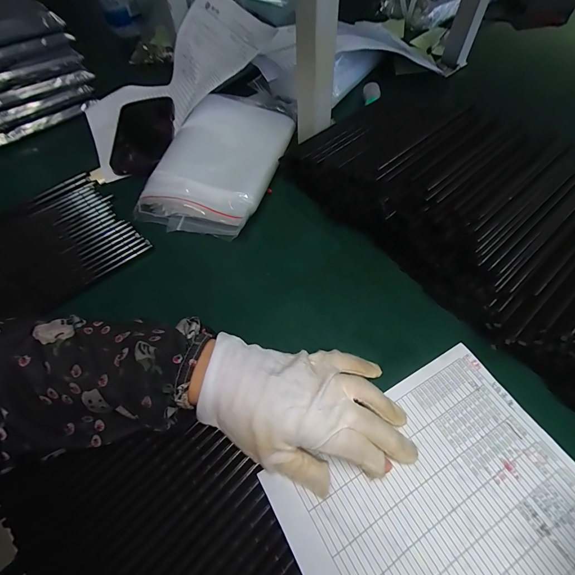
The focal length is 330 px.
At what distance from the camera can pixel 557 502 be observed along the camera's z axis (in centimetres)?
23.1

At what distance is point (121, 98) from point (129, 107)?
52 millimetres

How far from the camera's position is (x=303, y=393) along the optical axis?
22.7cm

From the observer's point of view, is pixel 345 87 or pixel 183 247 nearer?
pixel 183 247

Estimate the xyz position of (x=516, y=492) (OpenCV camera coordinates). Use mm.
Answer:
(164, 146, 235)

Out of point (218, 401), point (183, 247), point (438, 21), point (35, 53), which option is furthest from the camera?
point (438, 21)

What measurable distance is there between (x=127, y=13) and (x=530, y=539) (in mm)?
1041

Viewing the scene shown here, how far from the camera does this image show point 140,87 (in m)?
0.55

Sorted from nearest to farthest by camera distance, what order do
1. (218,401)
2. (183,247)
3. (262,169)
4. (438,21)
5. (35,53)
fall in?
(218,401), (183,247), (262,169), (35,53), (438,21)

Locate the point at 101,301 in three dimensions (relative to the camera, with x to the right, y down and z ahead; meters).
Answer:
(-0.194, 0.015, 0.342)

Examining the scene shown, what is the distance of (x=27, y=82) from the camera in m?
0.46

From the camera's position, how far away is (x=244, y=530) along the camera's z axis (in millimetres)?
258

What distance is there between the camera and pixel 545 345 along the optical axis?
0.25m

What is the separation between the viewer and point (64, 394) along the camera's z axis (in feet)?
0.72

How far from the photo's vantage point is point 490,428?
0.843 feet

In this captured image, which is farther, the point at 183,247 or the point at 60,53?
the point at 60,53

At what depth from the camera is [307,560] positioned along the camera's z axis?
0.21 meters

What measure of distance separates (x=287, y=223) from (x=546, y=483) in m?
0.32

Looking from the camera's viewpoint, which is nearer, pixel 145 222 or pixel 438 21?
pixel 145 222

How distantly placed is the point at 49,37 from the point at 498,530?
0.73 meters

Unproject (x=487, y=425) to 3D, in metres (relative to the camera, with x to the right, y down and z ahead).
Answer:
(0.158, 0.109, 0.258)

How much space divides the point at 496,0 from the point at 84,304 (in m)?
0.94

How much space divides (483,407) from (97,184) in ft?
1.62
